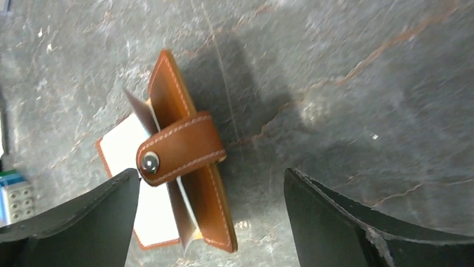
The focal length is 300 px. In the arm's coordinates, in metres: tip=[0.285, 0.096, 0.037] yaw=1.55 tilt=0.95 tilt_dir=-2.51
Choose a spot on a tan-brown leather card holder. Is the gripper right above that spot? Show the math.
Tan-brown leather card holder: pixel (186, 147)
Where the gripper would land: (212, 174)
Offset right in the image ≈ 0.004 m
Offset up in the image ≈ 0.018 m
Image right, in the arm's axes = (cos(yaw), sin(yaw)) = (cos(1.55), sin(1.55)) = (0.021, 1.000)
Image up, in the arm's axes = (-sin(yaw), cos(yaw)) = (-1.000, 0.021)
Move = offset right * image right + offset up * image up = 0.004 * (0.021, 1.000) + 0.018 * (-1.000, 0.021) = (-0.018, 0.004) m
Goal = tip + move = (0.285, 0.096) + (-0.018, 0.004) = (0.267, 0.100) m
Distance to move = sqrt((-0.018)^2 + 0.004^2) = 0.018 m
Lined up (within 0.02 m)? 0.018 < 0.02, so yes
